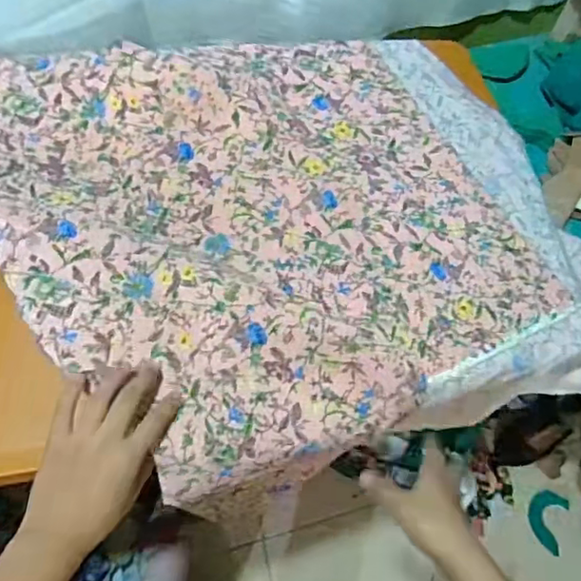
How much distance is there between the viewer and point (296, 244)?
2.086 ft

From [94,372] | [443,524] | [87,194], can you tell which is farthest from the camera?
[87,194]

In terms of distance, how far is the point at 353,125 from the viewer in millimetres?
712

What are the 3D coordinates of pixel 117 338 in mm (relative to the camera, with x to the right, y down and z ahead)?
(-154, 41, 550)

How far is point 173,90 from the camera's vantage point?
668 millimetres

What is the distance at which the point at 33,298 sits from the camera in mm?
553

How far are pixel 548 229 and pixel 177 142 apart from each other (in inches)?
17.70

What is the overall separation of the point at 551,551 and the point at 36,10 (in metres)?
1.282

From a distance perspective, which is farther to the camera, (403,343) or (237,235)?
(237,235)

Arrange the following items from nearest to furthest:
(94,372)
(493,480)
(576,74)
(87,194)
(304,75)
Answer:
(94,372)
(87,194)
(304,75)
(576,74)
(493,480)

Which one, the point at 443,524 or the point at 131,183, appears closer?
the point at 443,524

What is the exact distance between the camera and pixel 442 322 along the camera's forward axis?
612 mm

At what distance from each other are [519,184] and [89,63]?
1.732ft

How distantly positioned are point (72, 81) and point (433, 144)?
0.430 metres

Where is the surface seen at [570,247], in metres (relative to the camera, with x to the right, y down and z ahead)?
(0.361, -0.055, 0.724)

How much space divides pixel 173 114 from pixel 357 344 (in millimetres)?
344

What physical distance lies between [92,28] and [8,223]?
0.341 m

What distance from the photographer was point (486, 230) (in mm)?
665

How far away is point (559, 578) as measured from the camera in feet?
3.809

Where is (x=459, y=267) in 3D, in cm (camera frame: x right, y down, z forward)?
(18.9, -2.6, 63.8)

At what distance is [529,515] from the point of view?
1.201m

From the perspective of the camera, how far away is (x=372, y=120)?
0.716 meters

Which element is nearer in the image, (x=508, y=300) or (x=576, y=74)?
(x=508, y=300)
